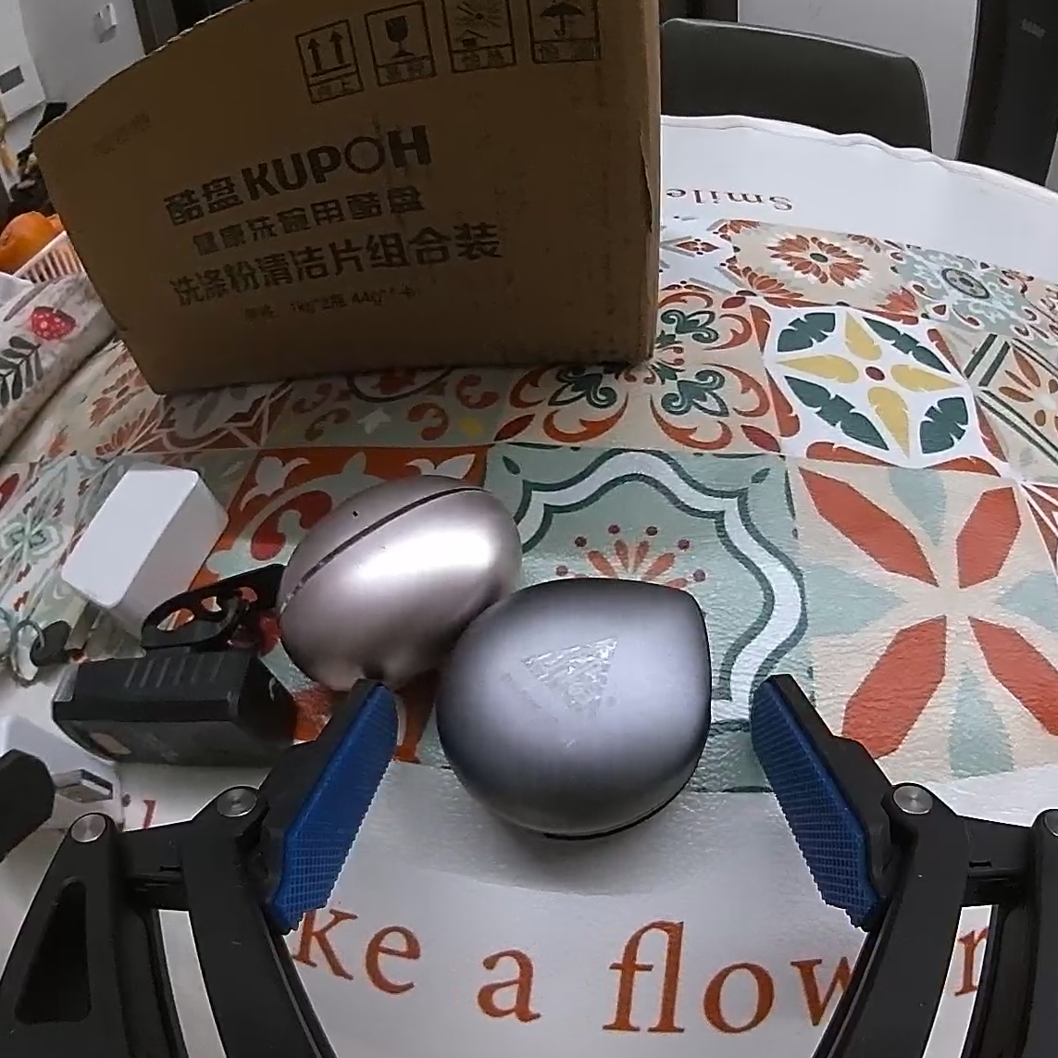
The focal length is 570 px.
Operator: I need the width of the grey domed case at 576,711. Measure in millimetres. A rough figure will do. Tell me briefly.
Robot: Probably around 52 mm.
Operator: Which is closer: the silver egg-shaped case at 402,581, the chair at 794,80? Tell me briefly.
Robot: Looks like the silver egg-shaped case.
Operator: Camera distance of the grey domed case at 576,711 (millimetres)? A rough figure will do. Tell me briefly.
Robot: The grey domed case at 576,711 sits about 97 mm away.
